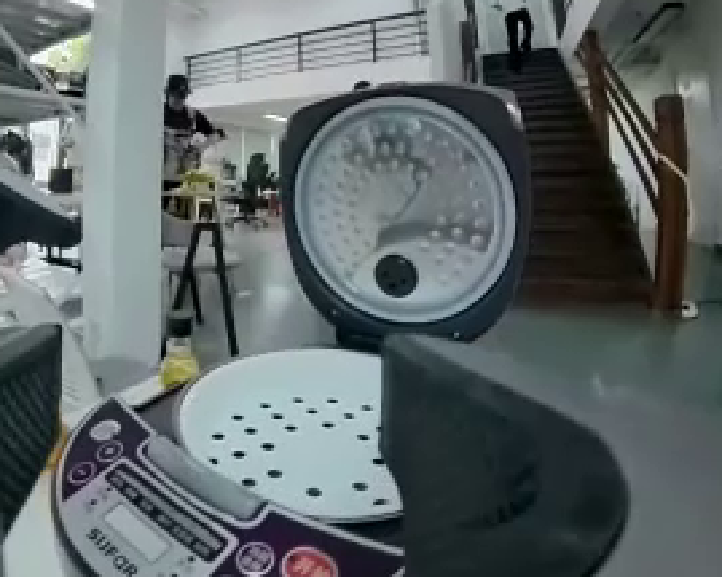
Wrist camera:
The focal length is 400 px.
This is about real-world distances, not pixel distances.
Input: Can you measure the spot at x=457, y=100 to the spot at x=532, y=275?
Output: About 10.6 ft.
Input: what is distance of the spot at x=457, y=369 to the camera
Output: About 0.3 ft.
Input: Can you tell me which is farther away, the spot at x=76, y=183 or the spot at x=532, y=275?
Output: The spot at x=532, y=275.
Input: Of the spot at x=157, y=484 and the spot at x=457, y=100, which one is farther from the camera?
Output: The spot at x=457, y=100.
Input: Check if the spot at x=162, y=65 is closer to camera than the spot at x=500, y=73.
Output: Yes.
